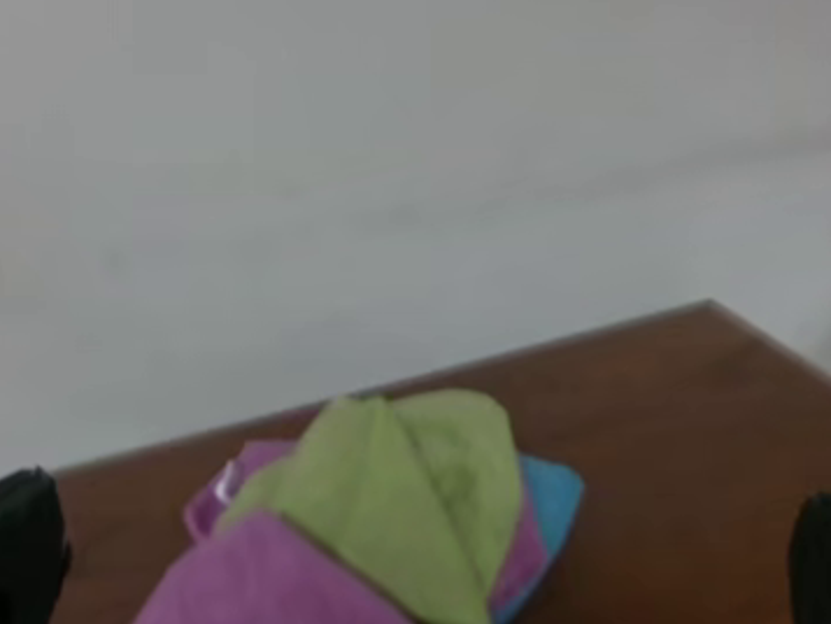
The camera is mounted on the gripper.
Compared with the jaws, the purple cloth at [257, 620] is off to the left.
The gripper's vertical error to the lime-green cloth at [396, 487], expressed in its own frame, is 19.8 centimeters down.
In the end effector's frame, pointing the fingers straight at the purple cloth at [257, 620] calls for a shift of 7.2 centimeters left and 19.9 centimeters down.
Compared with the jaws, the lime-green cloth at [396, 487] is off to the left.
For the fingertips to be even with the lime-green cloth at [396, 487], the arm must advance 24.0 centimeters.
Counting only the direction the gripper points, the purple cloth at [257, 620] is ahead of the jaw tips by 15.7 centimeters.
